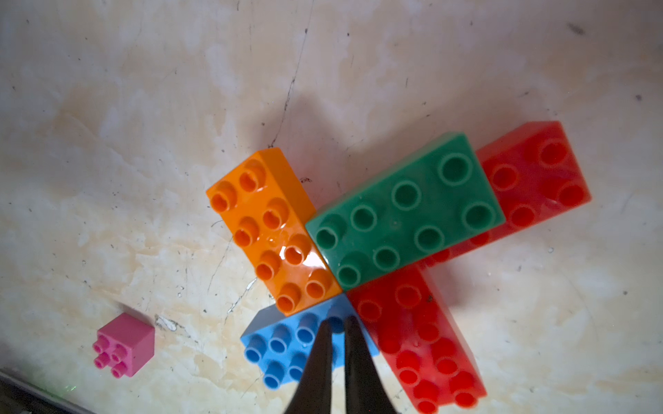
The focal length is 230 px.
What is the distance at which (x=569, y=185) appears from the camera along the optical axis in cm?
8.5

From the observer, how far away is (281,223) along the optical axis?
92mm

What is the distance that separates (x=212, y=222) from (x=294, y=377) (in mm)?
97

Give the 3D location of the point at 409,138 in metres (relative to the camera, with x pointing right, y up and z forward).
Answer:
(0.037, 0.029, 0.112)

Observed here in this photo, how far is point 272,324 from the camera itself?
0.365 ft

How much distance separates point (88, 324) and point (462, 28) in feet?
1.134

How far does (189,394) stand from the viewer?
20.6cm

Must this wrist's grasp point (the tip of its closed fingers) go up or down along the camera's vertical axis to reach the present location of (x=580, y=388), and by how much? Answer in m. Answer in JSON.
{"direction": "down", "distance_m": 0.044}

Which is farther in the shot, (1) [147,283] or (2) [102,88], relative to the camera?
(1) [147,283]

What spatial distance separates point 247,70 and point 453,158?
0.107m

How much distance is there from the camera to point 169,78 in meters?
0.131

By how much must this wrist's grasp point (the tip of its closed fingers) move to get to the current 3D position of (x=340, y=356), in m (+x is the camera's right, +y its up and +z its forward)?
(0.003, -0.013, 0.009)

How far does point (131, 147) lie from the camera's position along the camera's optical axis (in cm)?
14.9

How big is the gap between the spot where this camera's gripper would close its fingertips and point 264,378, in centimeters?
4.9

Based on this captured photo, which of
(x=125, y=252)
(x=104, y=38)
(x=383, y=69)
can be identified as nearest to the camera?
(x=383, y=69)

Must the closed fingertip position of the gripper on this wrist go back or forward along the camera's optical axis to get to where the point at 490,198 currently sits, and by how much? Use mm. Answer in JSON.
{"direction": "back", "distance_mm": 20}

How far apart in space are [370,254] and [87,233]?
224 mm

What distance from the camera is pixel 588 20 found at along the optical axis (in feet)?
0.289

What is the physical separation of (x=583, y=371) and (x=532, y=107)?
13.3cm

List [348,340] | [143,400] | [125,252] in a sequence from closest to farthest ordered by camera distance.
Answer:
[348,340] < [125,252] < [143,400]

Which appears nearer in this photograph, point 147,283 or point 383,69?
point 383,69

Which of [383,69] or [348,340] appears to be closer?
[348,340]

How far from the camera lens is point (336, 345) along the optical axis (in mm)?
104

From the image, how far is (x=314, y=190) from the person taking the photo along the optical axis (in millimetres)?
129

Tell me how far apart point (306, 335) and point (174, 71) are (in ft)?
0.485

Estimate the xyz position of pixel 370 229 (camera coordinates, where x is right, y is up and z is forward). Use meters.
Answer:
(0.013, -0.008, 0.083)

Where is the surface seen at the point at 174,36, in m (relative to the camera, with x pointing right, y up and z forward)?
(-0.085, 0.084, 0.124)
